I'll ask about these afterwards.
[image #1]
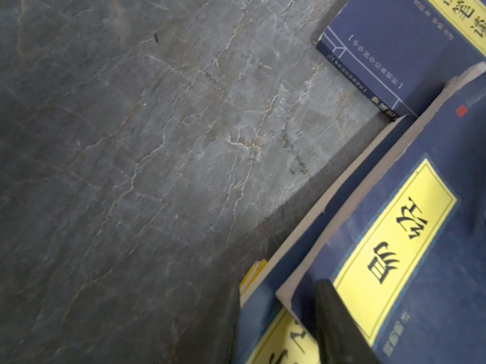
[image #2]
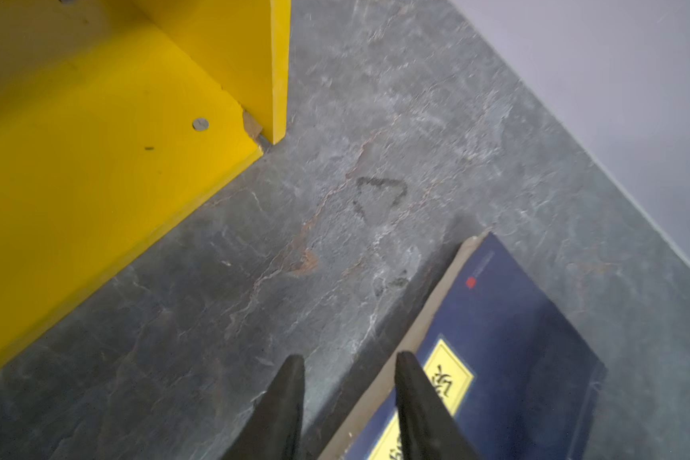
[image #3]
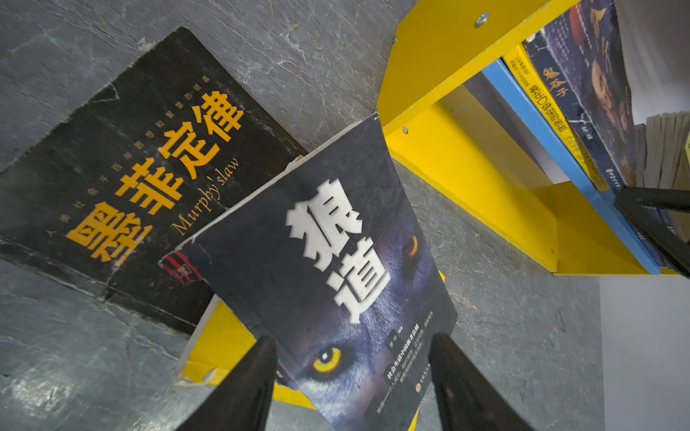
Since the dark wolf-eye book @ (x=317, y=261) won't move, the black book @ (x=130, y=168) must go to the right in the image to meet it.
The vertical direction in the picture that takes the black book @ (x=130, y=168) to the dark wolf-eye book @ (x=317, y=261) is down.
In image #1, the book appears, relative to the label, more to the right.
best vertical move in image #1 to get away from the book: up
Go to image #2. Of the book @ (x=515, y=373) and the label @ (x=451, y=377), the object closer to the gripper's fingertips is the label.
